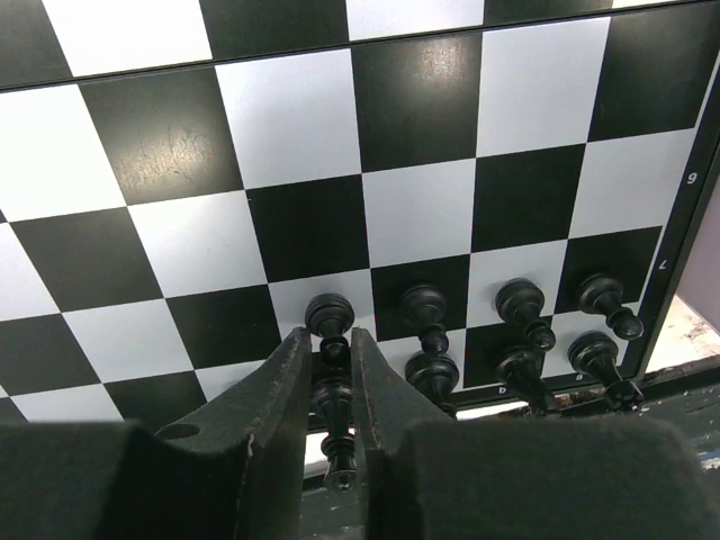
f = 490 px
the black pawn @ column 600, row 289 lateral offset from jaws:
Right 0.09 metres.
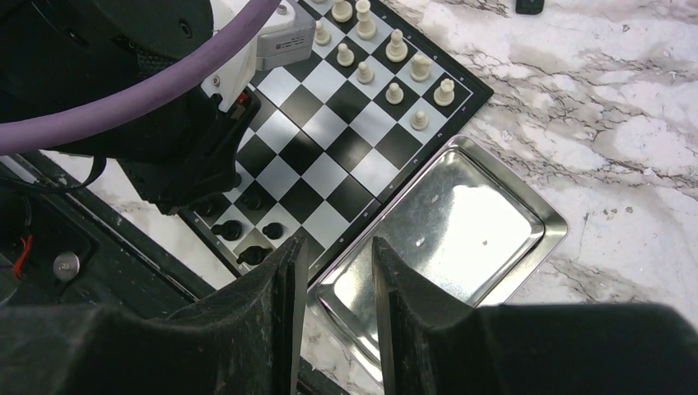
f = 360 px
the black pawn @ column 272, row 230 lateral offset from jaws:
Left 0.07 metres.
